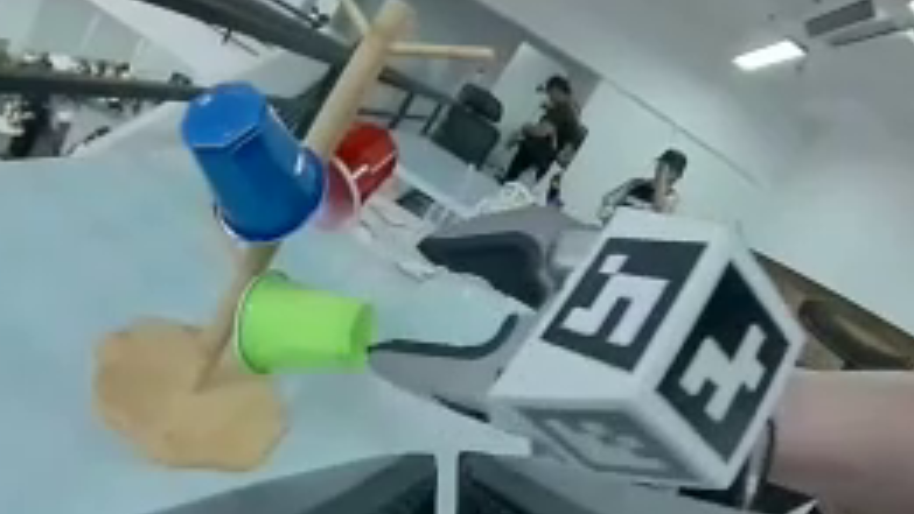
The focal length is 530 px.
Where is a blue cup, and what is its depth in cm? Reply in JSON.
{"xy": [264, 180], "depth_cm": 28.1}
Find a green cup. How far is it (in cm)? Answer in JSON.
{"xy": [295, 326], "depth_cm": 33.7}
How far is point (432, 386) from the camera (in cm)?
25.8
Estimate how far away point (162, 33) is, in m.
5.477
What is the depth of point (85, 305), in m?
0.400
